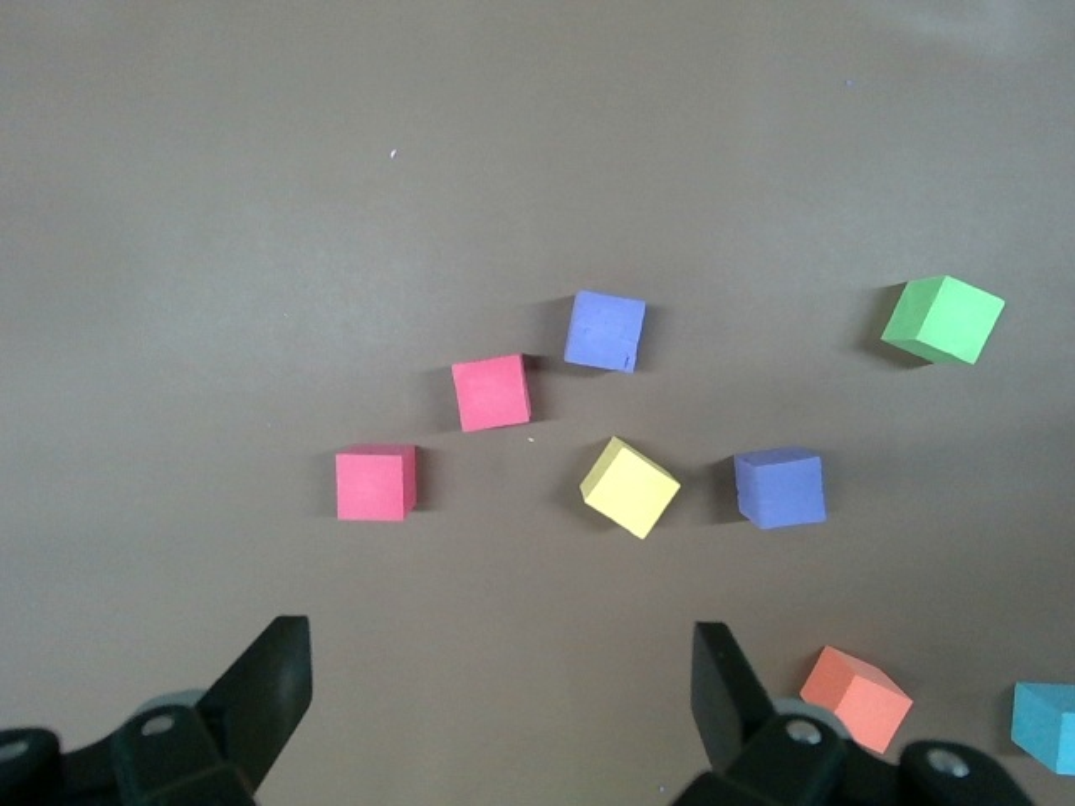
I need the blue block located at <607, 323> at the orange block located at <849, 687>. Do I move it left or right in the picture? right
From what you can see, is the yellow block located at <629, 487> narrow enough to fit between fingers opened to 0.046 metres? nope
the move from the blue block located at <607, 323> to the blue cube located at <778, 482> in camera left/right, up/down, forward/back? right: 0.153 metres / down: 0.139 metres / forward: 0.017 metres
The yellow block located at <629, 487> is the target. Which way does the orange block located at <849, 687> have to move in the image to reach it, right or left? left
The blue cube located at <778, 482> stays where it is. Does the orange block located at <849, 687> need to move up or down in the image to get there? up
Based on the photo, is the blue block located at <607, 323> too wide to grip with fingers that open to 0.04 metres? yep
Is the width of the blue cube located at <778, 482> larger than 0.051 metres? yep
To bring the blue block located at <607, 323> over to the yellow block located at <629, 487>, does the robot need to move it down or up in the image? down
